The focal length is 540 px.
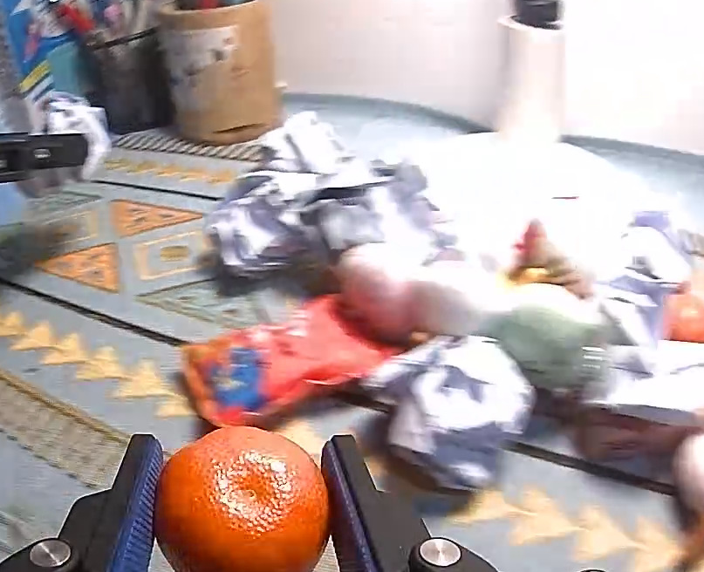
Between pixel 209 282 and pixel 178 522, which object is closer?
pixel 178 522

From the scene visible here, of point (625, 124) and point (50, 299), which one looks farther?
point (625, 124)

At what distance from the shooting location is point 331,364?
0.733 ft

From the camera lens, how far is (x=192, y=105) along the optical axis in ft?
1.370

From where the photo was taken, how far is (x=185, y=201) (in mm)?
369

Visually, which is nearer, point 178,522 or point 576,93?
point 178,522

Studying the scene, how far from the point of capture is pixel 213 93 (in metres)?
0.408

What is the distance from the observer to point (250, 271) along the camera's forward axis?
0.924 feet

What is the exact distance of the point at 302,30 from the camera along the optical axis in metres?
0.445

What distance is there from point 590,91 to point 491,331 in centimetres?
28.9

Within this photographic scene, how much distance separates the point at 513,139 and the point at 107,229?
29.2 cm

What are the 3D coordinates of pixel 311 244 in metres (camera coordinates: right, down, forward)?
(-0.020, -0.021, 0.275)

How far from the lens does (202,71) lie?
1.297 feet

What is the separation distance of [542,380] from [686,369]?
0.222 feet

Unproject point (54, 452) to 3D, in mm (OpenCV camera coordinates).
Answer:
(-130, 75, 205)

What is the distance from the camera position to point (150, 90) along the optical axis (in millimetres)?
466

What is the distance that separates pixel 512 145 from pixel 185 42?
26.0cm

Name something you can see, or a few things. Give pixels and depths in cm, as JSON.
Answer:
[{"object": "orange mandarin", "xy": [242, 511], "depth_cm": 9.5}, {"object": "mat", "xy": [74, 350], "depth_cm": 25.5}]
